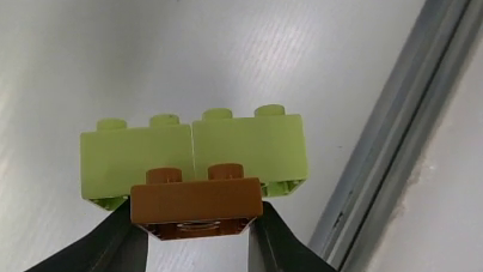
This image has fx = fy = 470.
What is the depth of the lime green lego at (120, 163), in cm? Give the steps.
Real size ≈ 3.1 cm
Edge pixels: (82, 166), (192, 158)
Size in pixels = √((192 - 82)² + (166 - 158)²) = 110 px
Distance from the camera = focal length · real size / size in pixels = 470 · 3.1 / 110 = 13.2 cm
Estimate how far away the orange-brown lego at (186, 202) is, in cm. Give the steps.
Real size ≈ 3.2 cm
Edge pixels: (132, 206), (261, 197)
Size in pixels = √((261 - 132)² + (206 - 197)²) = 129 px
Distance from the camera = focal length · real size / size in pixels = 470 · 3.2 / 129 = 11.7 cm
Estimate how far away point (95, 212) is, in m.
0.241
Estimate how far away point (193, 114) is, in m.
0.249
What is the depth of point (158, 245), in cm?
25.5
